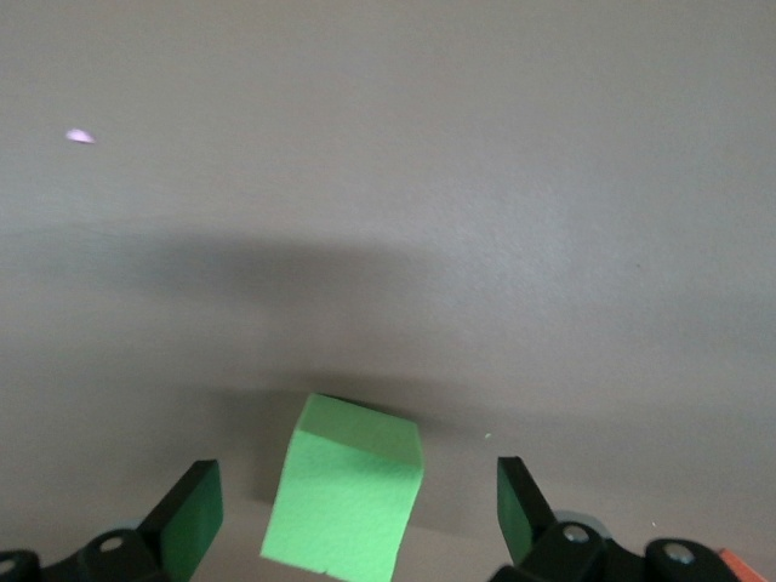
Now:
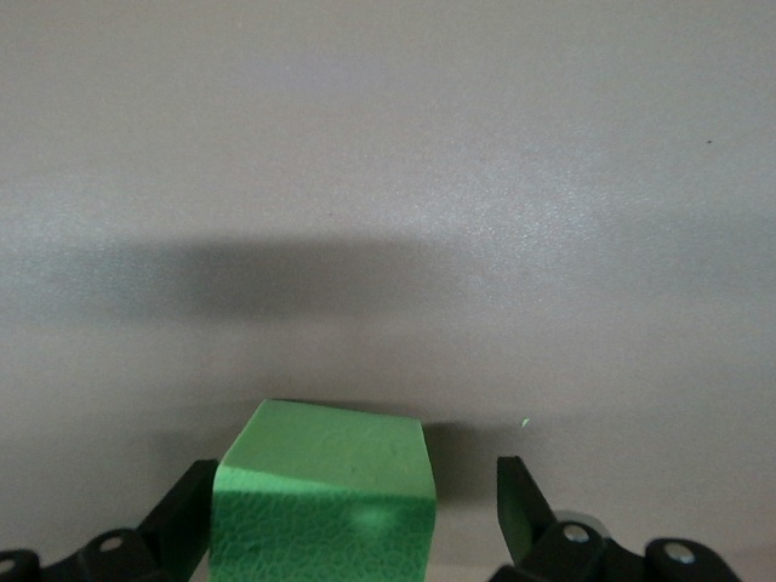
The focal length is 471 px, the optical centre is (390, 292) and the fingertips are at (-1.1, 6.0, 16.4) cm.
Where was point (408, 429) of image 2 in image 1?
[408, 427]
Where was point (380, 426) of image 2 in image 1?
[389, 421]
